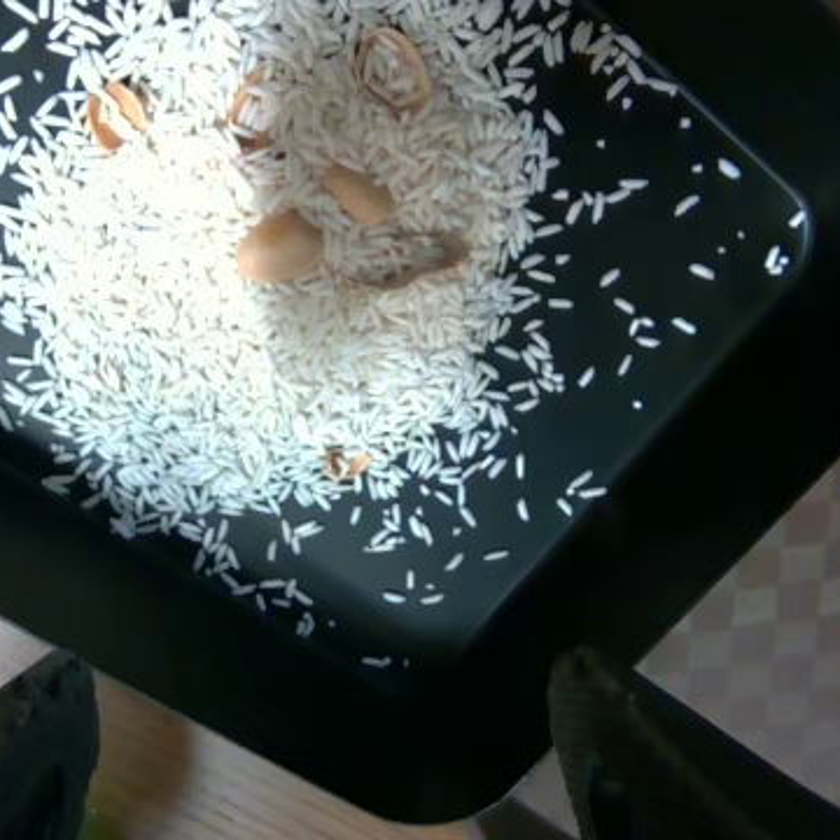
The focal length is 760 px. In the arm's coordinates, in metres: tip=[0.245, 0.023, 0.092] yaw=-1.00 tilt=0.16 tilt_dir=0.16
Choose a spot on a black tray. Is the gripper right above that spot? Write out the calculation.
Black tray: at (418, 736)
Where the gripper would land: (289, 435)
Error right in the image ≈ 0.036 m
Error up in the image ≈ -0.085 m
Image right, in the arm's axes = (cos(yaw), sin(yaw)) = (cos(-1.00), sin(-1.00)) = (0.540, -0.841)
Image up, in the arm's axes = (-sin(yaw), cos(yaw)) = (0.841, 0.540)
Move = error right · image right + error up · image up = 0.036 · (0.540, -0.841) + (-0.085) · (0.841, 0.540) = (-0.052, -0.076) m
Goal = tip + move = (0.245, 0.023) + (-0.052, -0.076) = (0.193, -0.053) m
Distance to move = √((-0.052)² + (-0.076)²) = 0.092 m
Lined up (within 0.02 m)? 0.092 ≥ 0.02, so no
